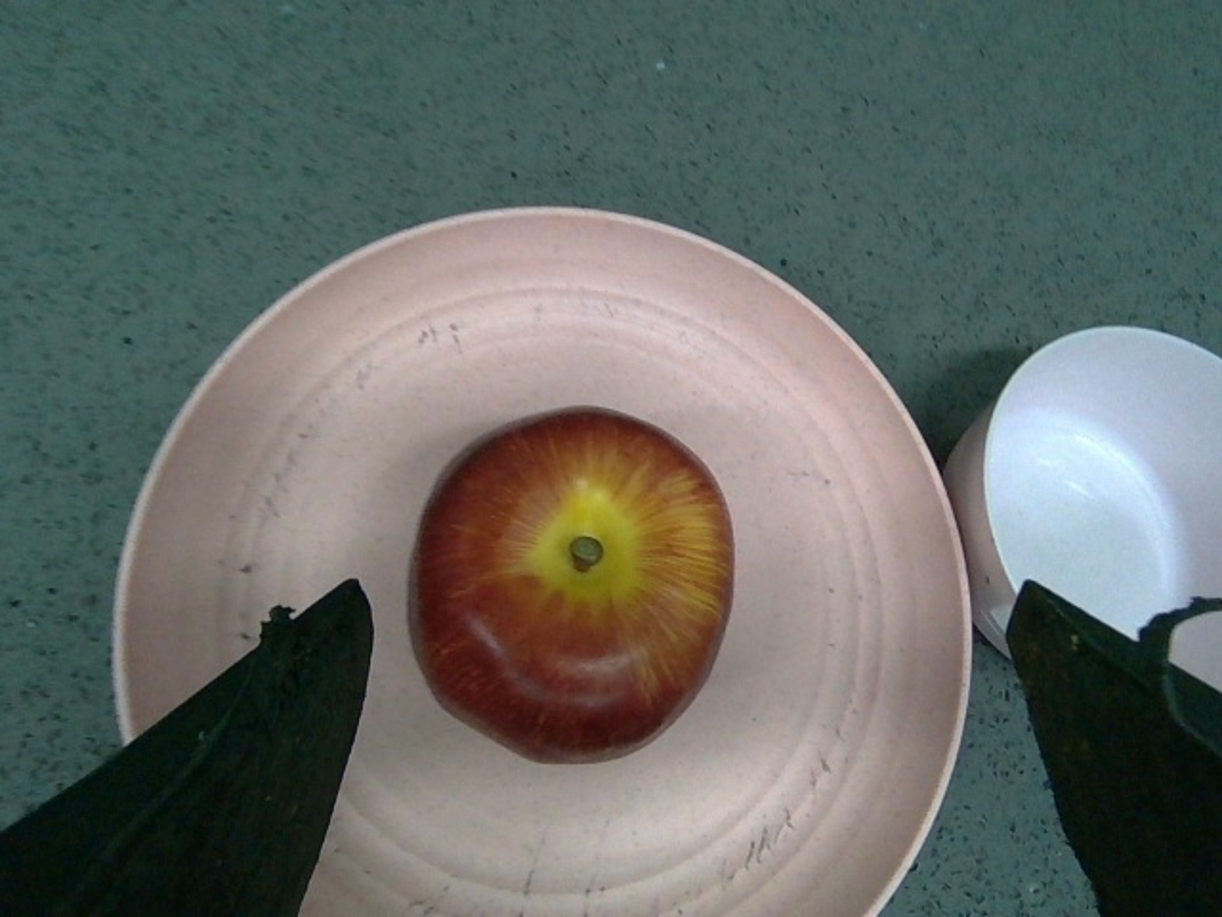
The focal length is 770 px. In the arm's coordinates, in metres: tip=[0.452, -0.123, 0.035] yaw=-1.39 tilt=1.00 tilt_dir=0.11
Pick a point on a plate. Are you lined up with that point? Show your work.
Plate: at (787, 801)
Spot straight below the gripper: (625, 683)
Error right in the picture ≈ 0.059 m
Error up in the picture ≈ -0.016 m
Picture right, in the arm's axes = (cos(yaw), sin(yaw)) = (cos(-1.39), sin(-1.39)) = (0.180, -0.984)
Picture up, in the arm's axes = (-sin(yaw), cos(yaw)) = (0.984, 0.180)
Move = error right × picture right + error up × picture up = 0.059 × (0.180, -0.984) + (-0.016) × (0.984, 0.180) = (-0.005, -0.061) m
Target = tip + move = (0.452, -0.123) + (-0.005, -0.061) = (0.447, -0.184) m
Distance to move = √((-0.005)² + (-0.061)²) = 0.061 m
Lined up (within 0.02 m)? 0.061 ≥ 0.02, so no
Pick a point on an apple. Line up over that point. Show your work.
Apple: at (575, 554)
Spot straight below the gripper: (625, 683)
Error right in the picture ≈ -0.011 m
Error up in the picture ≈ 0.023 m
Picture right, in the arm's axes = (cos(yaw), sin(yaw)) = (cos(-1.39), sin(-1.39)) = (0.180, -0.984)
Picture up, in the arm's axes = (-sin(yaw), cos(yaw)) = (0.984, 0.180)
Move = error right × picture right + error up × picture up = -0.011 × (0.180, -0.984) + 0.023 × (0.984, 0.180) = (0.021, 0.015) m
Target = tip + move = (0.452, -0.123) + (0.021, 0.015) = (0.473, -0.108) m
Distance to move = √(0.021² + 0.015²) = 0.026 m
Lined up before the move (within 0.02 m)? 0.026 ≥ 0.02, so no
